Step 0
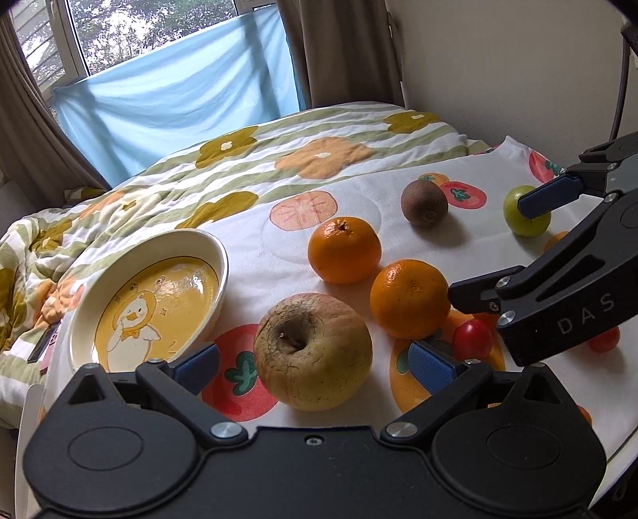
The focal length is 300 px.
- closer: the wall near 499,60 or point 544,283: point 544,283
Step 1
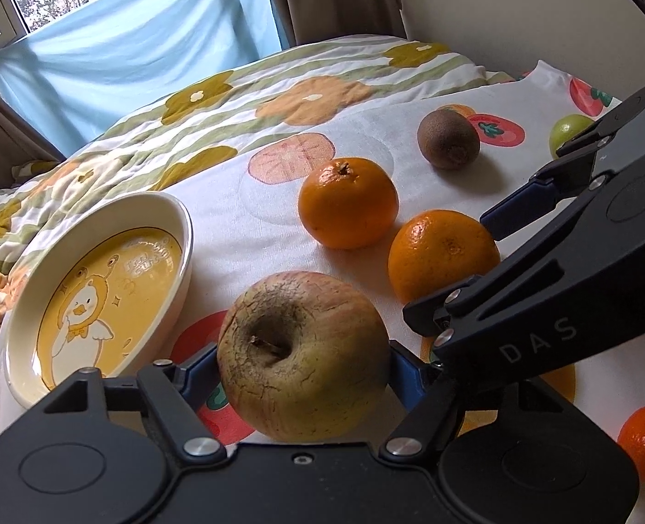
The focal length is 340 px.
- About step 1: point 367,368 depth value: 0.117 m
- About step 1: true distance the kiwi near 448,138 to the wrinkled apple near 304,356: 0.207 m
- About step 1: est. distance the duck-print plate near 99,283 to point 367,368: 0.246 m
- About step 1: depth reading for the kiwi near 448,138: 0.240 m
